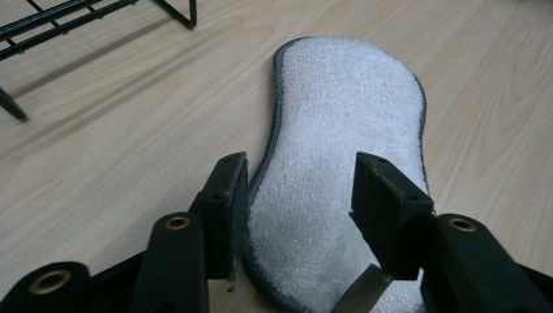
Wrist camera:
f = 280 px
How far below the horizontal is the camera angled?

61 degrees

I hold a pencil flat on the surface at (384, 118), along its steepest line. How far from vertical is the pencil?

85 degrees

